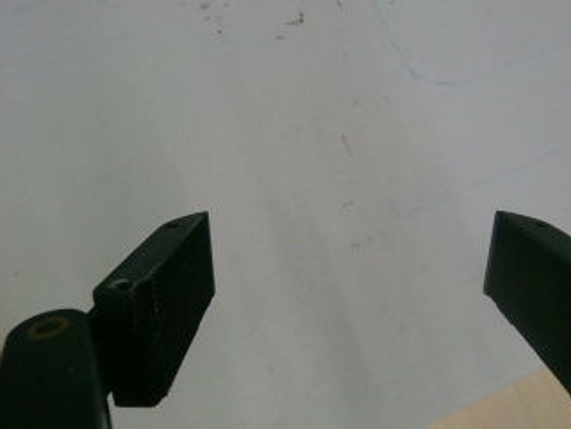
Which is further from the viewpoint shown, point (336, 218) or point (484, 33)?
point (484, 33)

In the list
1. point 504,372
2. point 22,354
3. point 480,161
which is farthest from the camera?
point 480,161

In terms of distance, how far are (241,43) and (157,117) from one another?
0.076 m

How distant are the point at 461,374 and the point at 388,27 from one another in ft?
0.787

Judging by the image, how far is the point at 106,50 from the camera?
268 millimetres

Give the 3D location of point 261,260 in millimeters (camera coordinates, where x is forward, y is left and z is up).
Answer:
(245, 15, -28)

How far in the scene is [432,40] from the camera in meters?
0.272

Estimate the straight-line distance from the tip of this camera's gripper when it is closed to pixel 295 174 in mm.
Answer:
147

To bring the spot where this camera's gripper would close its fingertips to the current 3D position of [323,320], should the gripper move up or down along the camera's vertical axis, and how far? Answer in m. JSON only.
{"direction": "down", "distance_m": 0.059}

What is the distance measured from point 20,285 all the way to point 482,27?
1.159 ft

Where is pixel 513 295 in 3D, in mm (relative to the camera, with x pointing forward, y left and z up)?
(87, -54, -19)

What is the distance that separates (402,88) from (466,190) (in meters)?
0.083

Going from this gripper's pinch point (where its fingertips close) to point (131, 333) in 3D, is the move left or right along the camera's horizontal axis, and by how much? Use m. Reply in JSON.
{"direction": "left", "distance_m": 0.043}

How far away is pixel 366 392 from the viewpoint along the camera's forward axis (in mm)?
232

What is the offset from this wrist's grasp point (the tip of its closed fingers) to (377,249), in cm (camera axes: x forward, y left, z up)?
(13.5, -4.2, -1.6)

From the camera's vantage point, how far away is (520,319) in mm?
85

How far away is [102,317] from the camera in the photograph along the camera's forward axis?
0.069 m

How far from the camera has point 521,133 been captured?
0.261 m

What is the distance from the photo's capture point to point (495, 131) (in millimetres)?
261

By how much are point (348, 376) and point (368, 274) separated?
0.206ft

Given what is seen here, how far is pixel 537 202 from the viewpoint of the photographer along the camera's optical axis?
25.3 cm

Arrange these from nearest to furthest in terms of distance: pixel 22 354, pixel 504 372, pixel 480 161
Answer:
1. pixel 22 354
2. pixel 504 372
3. pixel 480 161

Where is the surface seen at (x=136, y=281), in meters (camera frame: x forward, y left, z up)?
(0.069, 0.026, -0.012)

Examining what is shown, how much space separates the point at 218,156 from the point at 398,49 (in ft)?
0.486

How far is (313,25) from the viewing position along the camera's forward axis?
0.273m

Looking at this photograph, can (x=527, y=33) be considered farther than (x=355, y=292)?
Yes
